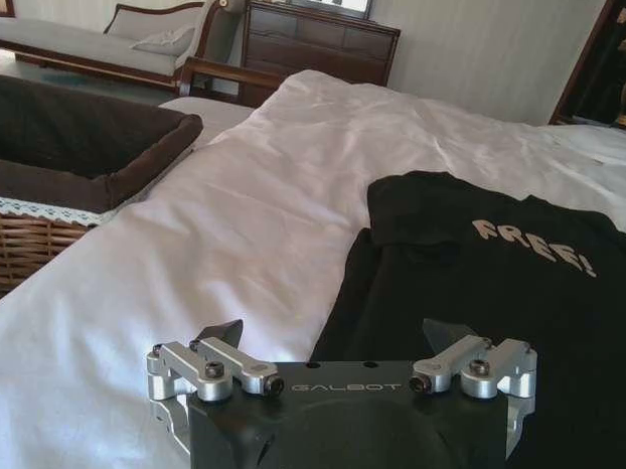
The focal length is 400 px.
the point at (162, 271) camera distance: 31.7 cm
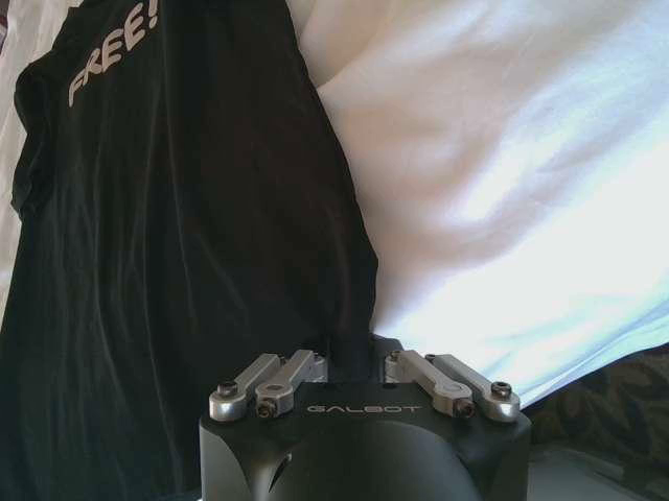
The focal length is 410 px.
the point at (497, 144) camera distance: 18.4 cm
